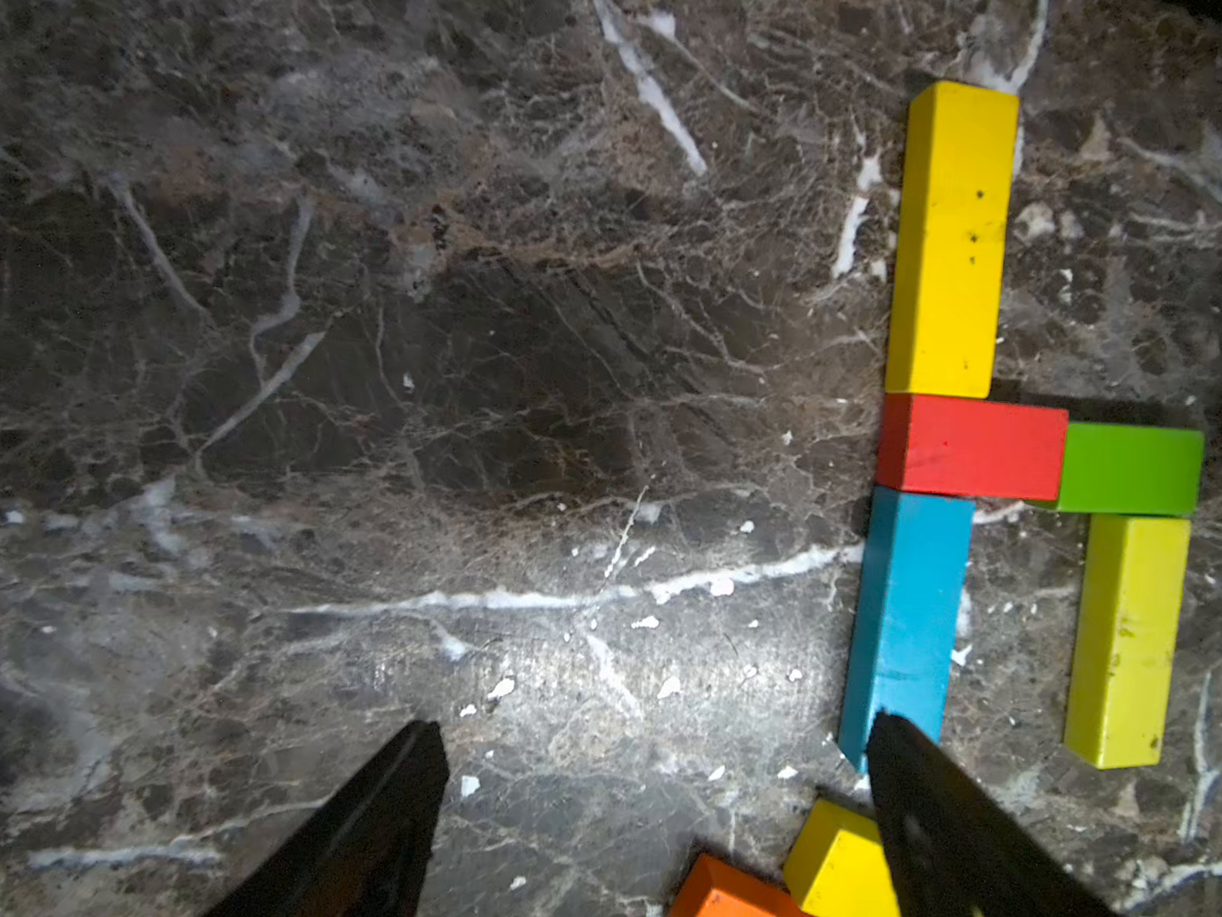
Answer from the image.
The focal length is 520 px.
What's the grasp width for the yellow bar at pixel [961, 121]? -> 3.2 cm
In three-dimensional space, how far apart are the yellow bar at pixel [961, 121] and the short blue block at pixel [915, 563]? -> 13.1 cm
